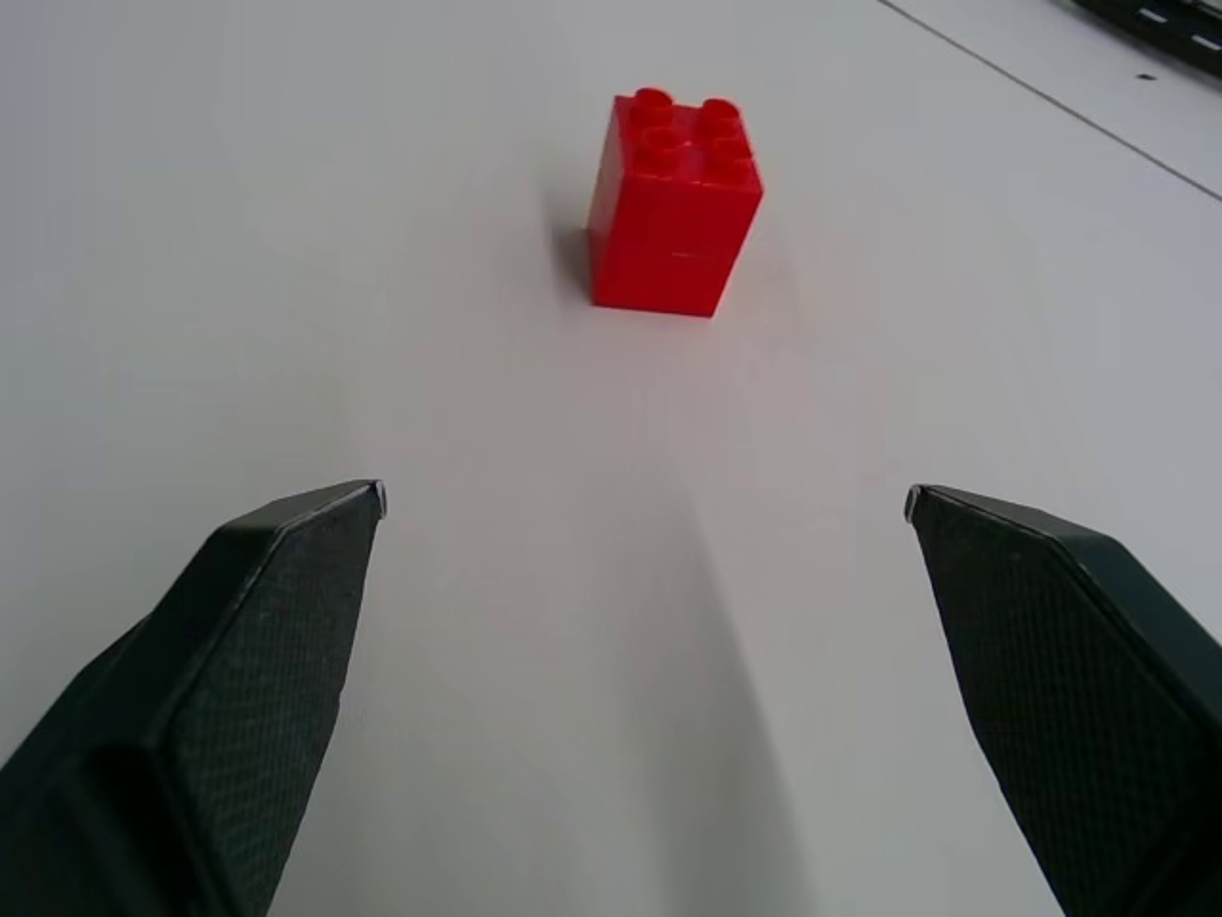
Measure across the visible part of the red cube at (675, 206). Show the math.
True span ≈ 4.8 cm
Edge pixels: (657, 312), (693, 105)
Span in pixels = √((693 - 657)² + (312 - 105)²) = 210 px
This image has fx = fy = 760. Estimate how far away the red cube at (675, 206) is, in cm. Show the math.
Distance from the camera = focal length × true span / span in pixels = 760 × 4.8 / 210 = 17.4 cm
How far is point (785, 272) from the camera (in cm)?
20.1
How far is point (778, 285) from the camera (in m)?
0.197
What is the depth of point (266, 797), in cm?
6.6
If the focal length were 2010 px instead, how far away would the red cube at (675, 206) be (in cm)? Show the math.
Distance from the camera = focal length × true span / span in pixels = 2010 × 4.8 / 210 = 45.9 cm
